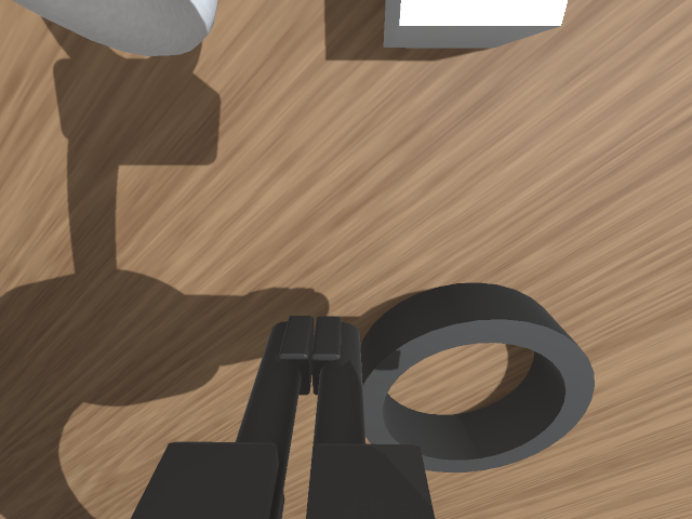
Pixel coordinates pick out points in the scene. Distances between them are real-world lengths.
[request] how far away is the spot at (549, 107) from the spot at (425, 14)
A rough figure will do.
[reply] 6 centimeters.
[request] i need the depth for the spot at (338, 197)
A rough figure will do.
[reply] 11 centimeters.
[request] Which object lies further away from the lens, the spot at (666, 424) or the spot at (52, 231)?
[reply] The spot at (666, 424).
